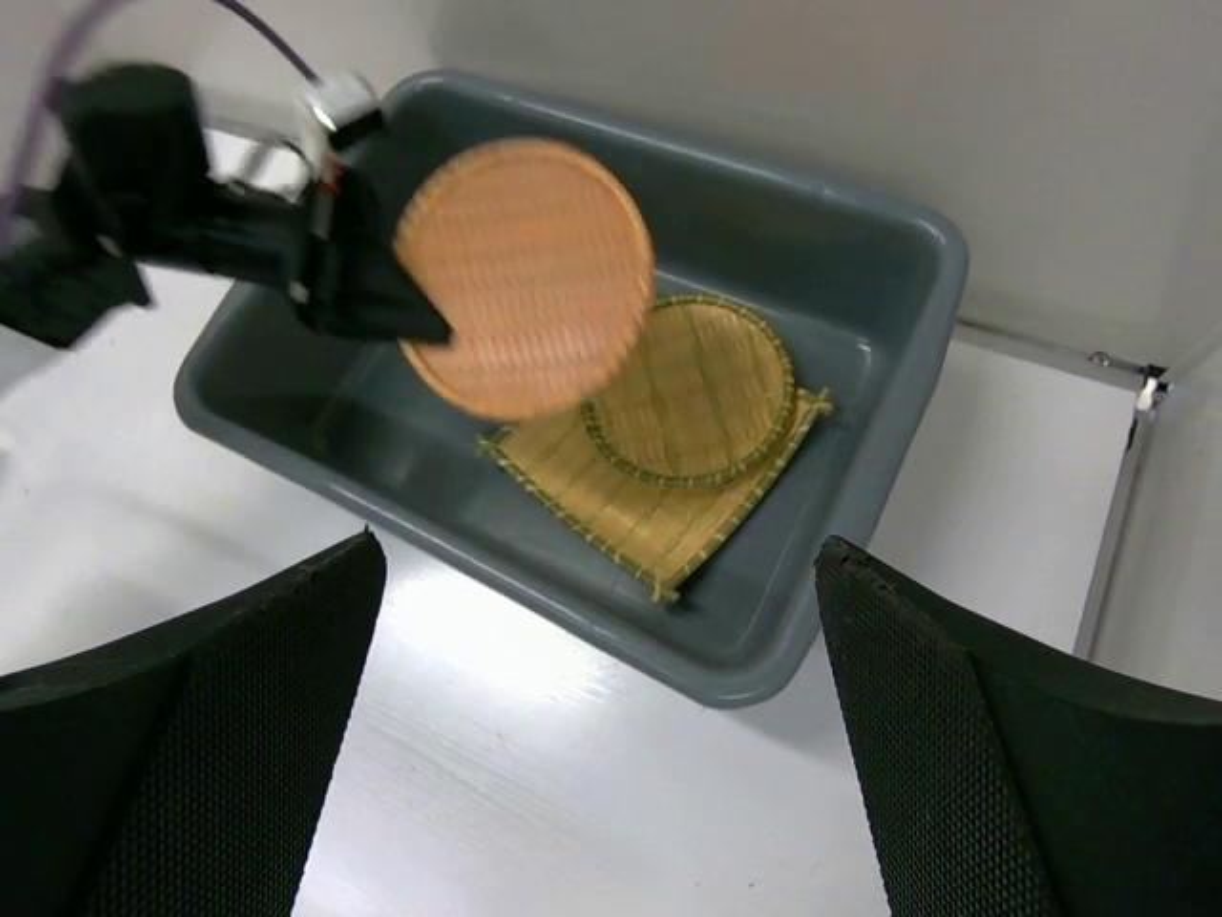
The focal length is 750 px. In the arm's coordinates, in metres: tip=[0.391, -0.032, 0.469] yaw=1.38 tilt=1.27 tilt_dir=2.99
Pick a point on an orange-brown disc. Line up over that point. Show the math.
Orange-brown disc: at (524, 239)
Spot straight below the gripper: (691, 689)
Offset right in the image ≈ -0.098 m
Offset up in the image ≈ 0.276 m
Image right, in the arm's axes = (cos(yaw), sin(yaw)) = (cos(1.38), sin(1.38)) = (0.190, 0.982)
Image up, in the arm's axes = (-sin(yaw), cos(yaw)) = (-0.982, 0.190)
Move = offset right × image right + offset up × image up = -0.098 × (0.190, 0.982) + 0.276 × (-0.982, 0.190) = (-0.290, -0.044) m
Goal = tip + move = (0.391, -0.032) + (-0.290, -0.044) = (0.101, -0.076) m
Length of the move = √((-0.290)² + (-0.044)²) = 0.293 m
Lined up to begin with (within 0.02 m)? 0.293 ≥ 0.02, so no
